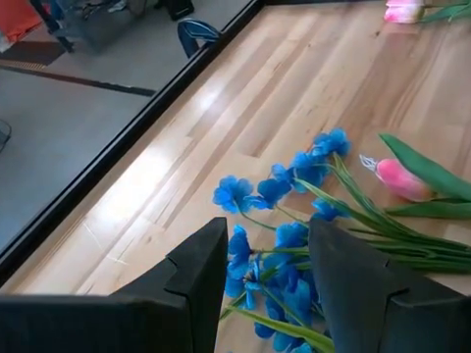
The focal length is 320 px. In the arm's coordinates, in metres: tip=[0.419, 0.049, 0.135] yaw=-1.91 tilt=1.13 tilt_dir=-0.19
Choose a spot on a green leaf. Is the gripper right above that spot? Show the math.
Green leaf: pixel (309, 333)
Where the gripper would land: (318, 335)
Gap right in the image ~ -0.005 m
Gap up in the image ~ 0.000 m
Image right, in the arm's axes = (cos(yaw), sin(yaw)) = (cos(-1.91), sin(-1.91)) = (-0.333, -0.943)
Image up, in the arm's axes = (-sin(yaw), cos(yaw)) = (0.943, -0.333)
Move = gap right * image right + gap up * image up = -0.005 * (-0.333, -0.943) + 0.000 * (0.943, -0.333) = (0.002, 0.005) m
New position = tip + move = (0.419, 0.049) + (0.002, 0.005) = (0.421, 0.054) m
Length of the move = sqrt(0.002**2 + 0.005**2) = 0.005 m
Lined up (within 0.02 m)? 0.005 < 0.02, so yes
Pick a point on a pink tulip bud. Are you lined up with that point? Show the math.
Pink tulip bud: pixel (402, 182)
Where the gripper would land: (318, 335)
Gap right in the image ~ 0.080 m
Gap up in the image ~ 0.103 m
Image right, in the arm's axes = (cos(yaw), sin(yaw)) = (cos(-1.91), sin(-1.91)) = (-0.333, -0.943)
Image up, in the arm's axes = (-sin(yaw), cos(yaw)) = (0.943, -0.333)
Move = gap right * image right + gap up * image up = 0.080 * (-0.333, -0.943) + 0.103 * (0.943, -0.333) = (0.070, -0.110) m
New position = tip + move = (0.419, 0.049) + (0.070, -0.110) = (0.489, -0.061) m
Length of the move = sqrt(0.070**2 + (-0.110)**2) = 0.130 m
Lined up (within 0.02 m)? 0.130 >= 0.02, so no
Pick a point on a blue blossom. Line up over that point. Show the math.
Blue blossom: pixel (233, 191)
Where the gripper would land: (318, 335)
Gap right in the image ~ -0.057 m
Gap up in the image ~ 0.127 m
Image right, in the arm's axes = (cos(yaw), sin(yaw)) = (cos(-1.91), sin(-1.91)) = (-0.333, -0.943)
Image up, in the arm's axes = (-sin(yaw), cos(yaw)) = (0.943, -0.333)
Move = gap right * image right + gap up * image up = -0.057 * (-0.333, -0.943) + 0.127 * (0.943, -0.333) = (0.139, 0.011) m
New position = tip + move = (0.419, 0.049) + (0.139, 0.011) = (0.558, 0.060) m
Length of the move = sqrt(0.139**2 + 0.011**2) = 0.139 m
Lined up before the move (within 0.02 m)? 0.139 >= 0.02, so no
